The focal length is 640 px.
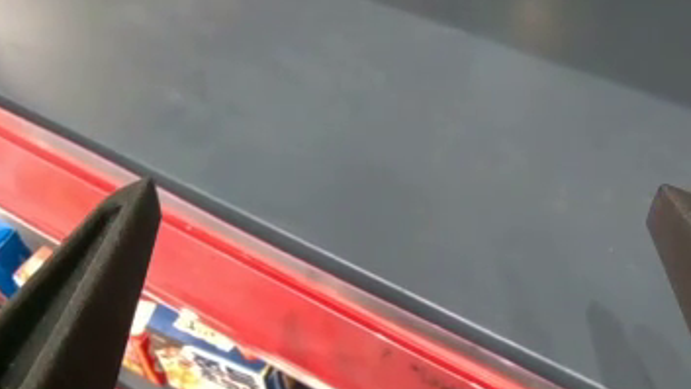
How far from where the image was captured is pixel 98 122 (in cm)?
25.3

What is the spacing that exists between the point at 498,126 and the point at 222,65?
11.7 cm

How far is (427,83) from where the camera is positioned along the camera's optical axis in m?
0.263

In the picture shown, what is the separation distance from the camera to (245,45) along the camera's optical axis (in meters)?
0.279

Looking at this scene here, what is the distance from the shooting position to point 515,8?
11.54 inches

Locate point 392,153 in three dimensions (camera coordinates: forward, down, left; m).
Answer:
(0.241, -0.015, -0.018)

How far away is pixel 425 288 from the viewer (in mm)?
205

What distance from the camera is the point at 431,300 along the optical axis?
20.3 centimetres

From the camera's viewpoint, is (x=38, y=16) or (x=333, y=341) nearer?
(x=333, y=341)

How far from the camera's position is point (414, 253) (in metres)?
0.214

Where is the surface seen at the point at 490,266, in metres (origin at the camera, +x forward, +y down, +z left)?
(0.209, 0.024, -0.048)

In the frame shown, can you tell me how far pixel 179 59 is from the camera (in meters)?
0.275

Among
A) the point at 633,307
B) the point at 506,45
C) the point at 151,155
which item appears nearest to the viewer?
the point at 633,307

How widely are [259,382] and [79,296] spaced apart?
38.3 cm

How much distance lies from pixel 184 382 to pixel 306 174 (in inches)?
13.53

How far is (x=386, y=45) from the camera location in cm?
27.8

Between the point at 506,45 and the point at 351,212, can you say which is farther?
the point at 506,45

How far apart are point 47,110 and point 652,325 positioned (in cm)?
23.4

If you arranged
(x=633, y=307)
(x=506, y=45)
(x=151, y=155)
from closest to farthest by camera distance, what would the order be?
(x=633, y=307) < (x=151, y=155) < (x=506, y=45)

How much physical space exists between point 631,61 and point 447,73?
0.080 meters

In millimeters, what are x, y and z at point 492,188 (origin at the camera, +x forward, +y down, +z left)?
(229, -2, -53)

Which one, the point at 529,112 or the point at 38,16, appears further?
the point at 38,16

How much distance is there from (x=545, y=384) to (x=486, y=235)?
0.178ft
